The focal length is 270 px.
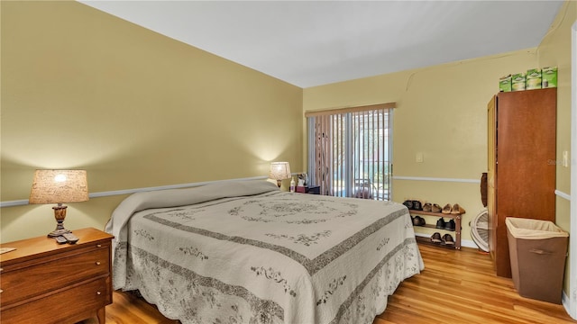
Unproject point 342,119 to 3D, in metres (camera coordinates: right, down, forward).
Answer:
(0.90, -0.72, 4.54)

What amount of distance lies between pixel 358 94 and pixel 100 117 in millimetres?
3520

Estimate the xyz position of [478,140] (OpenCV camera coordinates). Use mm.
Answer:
(2446, -273, 3467)

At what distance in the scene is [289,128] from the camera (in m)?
4.67

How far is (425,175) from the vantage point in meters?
3.86

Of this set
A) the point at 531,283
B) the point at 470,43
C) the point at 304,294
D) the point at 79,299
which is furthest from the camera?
the point at 470,43

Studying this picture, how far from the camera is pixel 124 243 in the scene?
7.20 ft

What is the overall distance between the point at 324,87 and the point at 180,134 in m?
2.73

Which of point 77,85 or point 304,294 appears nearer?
point 304,294

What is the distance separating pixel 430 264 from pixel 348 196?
1702mm

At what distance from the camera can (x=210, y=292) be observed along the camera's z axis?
1.55 meters

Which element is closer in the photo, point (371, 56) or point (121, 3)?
point (121, 3)

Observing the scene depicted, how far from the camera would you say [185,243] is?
1.74m

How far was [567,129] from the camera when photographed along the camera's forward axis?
82.5 inches

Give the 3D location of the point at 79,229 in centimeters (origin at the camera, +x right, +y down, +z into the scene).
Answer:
(-172, 55, 222)

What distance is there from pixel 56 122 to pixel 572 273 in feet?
13.5

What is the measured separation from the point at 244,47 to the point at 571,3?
2894 mm

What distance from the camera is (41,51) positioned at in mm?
2068

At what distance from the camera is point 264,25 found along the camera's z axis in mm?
2578

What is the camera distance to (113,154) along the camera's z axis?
2.47 meters

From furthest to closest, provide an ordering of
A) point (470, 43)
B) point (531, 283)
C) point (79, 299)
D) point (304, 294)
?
point (470, 43) > point (531, 283) > point (79, 299) > point (304, 294)

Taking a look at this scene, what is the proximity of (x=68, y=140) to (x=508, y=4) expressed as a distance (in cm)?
384

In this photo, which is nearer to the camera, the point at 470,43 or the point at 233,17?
the point at 233,17
